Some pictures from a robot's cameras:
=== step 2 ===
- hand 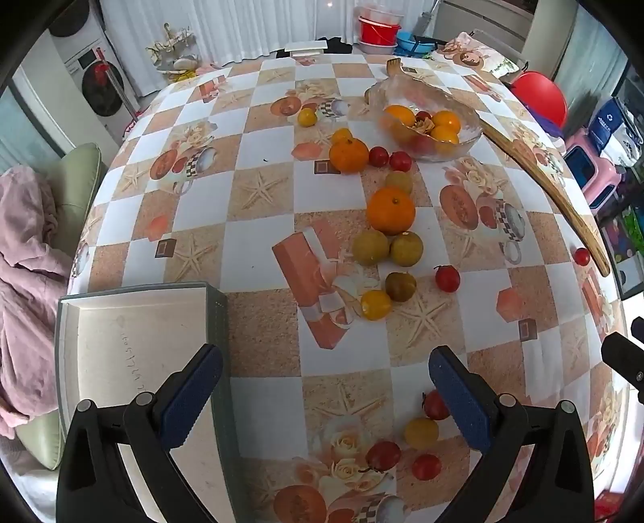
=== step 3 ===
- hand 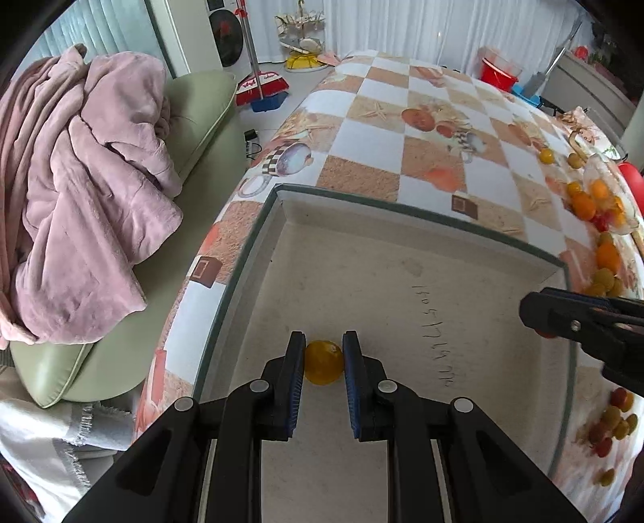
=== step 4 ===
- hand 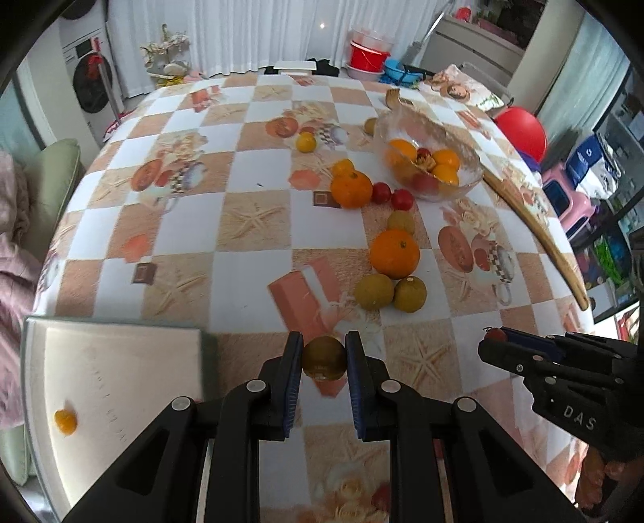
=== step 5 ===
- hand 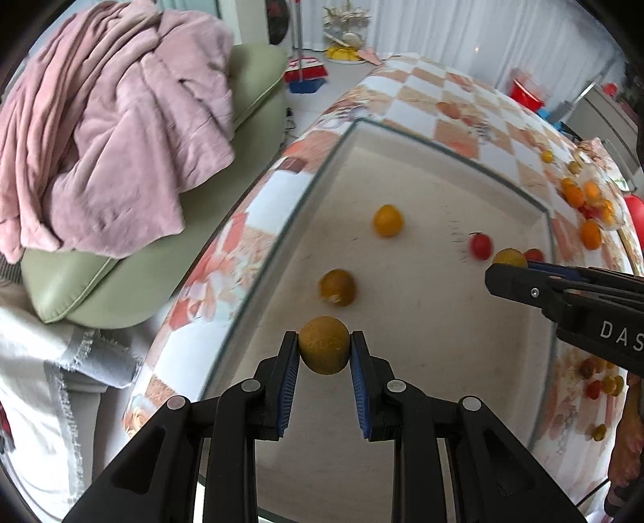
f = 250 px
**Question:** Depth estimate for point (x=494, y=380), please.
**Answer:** 14 cm

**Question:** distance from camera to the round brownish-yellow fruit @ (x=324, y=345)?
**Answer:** 11 cm

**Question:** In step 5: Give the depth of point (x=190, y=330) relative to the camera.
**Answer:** 15 cm

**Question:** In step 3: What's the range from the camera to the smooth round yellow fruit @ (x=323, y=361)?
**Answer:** 11 cm

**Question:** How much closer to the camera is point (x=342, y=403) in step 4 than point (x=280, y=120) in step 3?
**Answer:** 101 cm

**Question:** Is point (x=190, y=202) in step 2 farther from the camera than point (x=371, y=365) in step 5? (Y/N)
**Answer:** Y

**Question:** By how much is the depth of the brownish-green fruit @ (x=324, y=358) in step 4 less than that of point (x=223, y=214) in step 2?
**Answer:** 10 cm

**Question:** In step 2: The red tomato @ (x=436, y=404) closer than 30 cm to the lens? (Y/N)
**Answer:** Y

